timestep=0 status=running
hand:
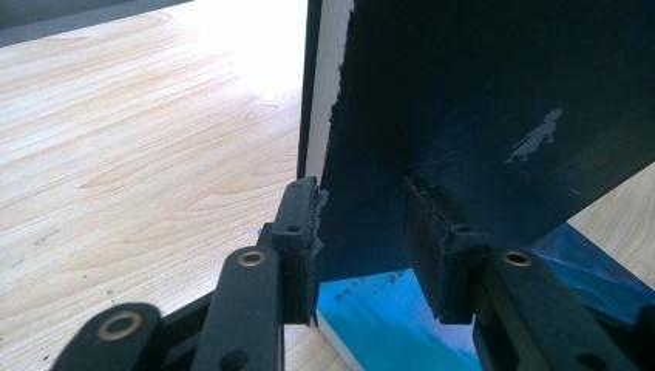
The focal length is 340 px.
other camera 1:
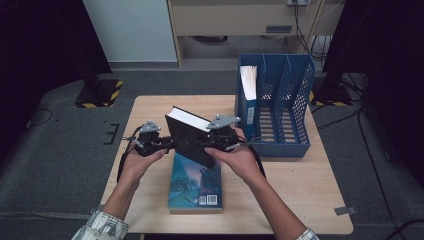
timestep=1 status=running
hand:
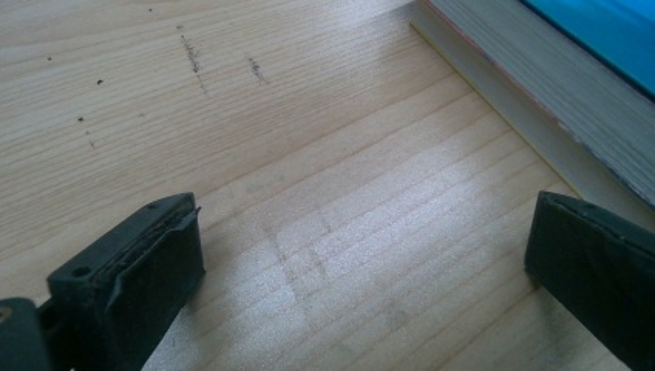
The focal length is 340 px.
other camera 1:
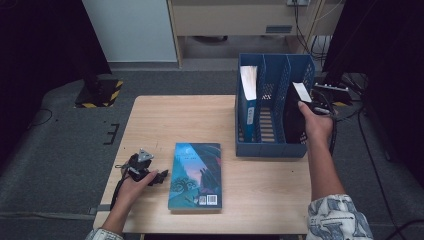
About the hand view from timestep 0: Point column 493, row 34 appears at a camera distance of 83 millimetres.
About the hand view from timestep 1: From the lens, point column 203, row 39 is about 139 millimetres away.
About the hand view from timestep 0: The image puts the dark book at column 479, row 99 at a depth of 99 millimetres.
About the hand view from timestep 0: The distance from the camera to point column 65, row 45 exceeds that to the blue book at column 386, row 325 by 139 millimetres.
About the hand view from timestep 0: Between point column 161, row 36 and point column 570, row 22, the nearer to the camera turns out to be point column 570, row 22.
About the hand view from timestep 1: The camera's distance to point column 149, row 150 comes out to 115 millimetres.
